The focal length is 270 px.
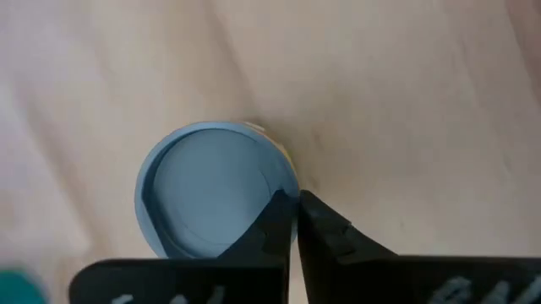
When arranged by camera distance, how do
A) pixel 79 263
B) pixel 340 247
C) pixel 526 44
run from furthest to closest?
pixel 79 263, pixel 526 44, pixel 340 247

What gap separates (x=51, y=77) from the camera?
0.168m

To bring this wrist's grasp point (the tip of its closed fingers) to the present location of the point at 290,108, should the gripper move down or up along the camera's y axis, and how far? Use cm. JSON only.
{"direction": "up", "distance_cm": 4.1}

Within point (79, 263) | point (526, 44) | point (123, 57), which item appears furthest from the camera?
point (79, 263)

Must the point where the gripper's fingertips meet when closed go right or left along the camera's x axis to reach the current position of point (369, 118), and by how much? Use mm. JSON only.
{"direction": "right", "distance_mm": 38}

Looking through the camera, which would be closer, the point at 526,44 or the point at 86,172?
the point at 526,44

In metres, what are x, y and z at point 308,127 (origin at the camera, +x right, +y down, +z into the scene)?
(0.020, -0.013, 0.139)

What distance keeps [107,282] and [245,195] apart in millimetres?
81

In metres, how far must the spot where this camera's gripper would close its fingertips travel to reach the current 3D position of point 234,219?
0.029

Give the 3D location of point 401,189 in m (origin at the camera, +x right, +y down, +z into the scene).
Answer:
(0.065, 0.018, 0.134)

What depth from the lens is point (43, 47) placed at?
16.6 centimetres

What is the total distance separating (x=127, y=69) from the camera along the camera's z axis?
15.6 centimetres

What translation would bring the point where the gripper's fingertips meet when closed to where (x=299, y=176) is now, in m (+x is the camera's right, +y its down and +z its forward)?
(0.005, -0.007, 0.035)

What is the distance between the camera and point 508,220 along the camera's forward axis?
12.6 centimetres

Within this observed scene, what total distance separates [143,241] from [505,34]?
215 millimetres

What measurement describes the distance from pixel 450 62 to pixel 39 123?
23.6 cm

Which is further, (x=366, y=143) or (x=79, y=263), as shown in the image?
(x=79, y=263)

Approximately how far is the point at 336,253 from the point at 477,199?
10.5 cm

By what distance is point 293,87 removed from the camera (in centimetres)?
13.8

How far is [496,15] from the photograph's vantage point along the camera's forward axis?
115 mm

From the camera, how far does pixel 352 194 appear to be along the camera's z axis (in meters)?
0.139

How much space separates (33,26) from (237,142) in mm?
157

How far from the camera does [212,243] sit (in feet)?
0.395

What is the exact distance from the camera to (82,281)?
36mm

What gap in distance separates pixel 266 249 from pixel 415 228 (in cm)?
10.4

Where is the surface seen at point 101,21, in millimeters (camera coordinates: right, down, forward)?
(-95, -75, 155)

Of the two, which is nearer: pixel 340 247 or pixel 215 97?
pixel 340 247
